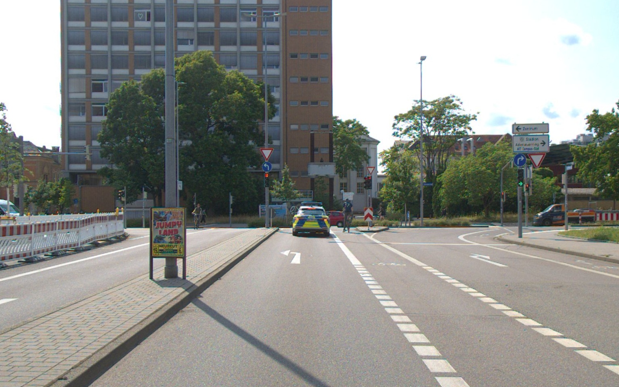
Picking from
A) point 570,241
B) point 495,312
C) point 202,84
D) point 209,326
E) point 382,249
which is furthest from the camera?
point 202,84

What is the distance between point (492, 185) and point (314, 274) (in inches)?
2157

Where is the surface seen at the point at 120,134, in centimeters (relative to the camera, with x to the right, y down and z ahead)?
(-2184, -649, 7558)

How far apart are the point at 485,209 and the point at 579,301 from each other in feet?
206

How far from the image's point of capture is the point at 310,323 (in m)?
8.60

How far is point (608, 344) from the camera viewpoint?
7646 mm

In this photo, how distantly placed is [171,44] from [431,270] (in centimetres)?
802

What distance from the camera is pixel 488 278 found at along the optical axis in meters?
14.6

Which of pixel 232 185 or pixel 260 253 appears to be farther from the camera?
pixel 232 185

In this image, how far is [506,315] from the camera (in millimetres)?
9579

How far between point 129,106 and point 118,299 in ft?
228

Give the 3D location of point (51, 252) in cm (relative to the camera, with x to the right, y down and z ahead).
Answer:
(-812, 178, 2050)

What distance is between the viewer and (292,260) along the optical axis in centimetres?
1798

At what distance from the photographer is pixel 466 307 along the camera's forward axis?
410 inches

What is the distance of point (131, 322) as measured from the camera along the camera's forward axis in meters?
7.83

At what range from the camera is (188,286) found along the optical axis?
11.1 metres

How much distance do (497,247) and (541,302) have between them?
1494 cm

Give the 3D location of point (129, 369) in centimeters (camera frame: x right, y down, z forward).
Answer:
(-168, 157, 605)

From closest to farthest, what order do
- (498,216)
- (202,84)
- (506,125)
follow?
(506,125) → (498,216) → (202,84)

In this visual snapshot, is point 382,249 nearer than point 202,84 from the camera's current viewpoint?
Yes

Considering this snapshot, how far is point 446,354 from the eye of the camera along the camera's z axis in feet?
22.7

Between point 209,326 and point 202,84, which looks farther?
point 202,84

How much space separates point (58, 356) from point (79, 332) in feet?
3.50
